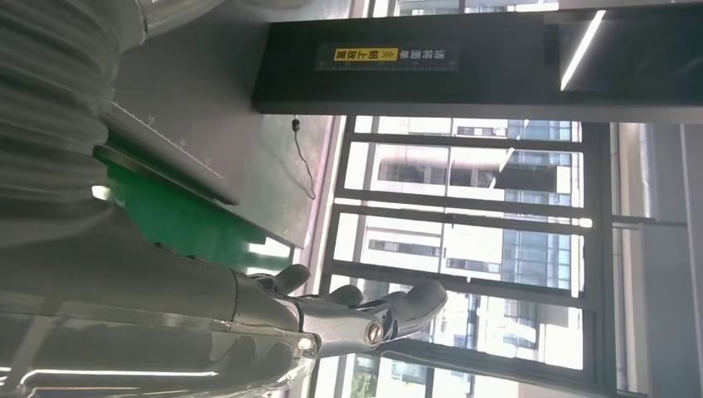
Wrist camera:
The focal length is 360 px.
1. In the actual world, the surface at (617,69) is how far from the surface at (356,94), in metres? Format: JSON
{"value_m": 0.300}
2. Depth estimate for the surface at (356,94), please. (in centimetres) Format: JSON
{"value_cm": 46.4}
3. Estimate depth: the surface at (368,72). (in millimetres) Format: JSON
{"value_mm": 469}
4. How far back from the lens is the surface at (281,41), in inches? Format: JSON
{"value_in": 20.1}
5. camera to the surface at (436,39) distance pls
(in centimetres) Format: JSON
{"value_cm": 45.9}
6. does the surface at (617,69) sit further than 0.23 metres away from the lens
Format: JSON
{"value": true}
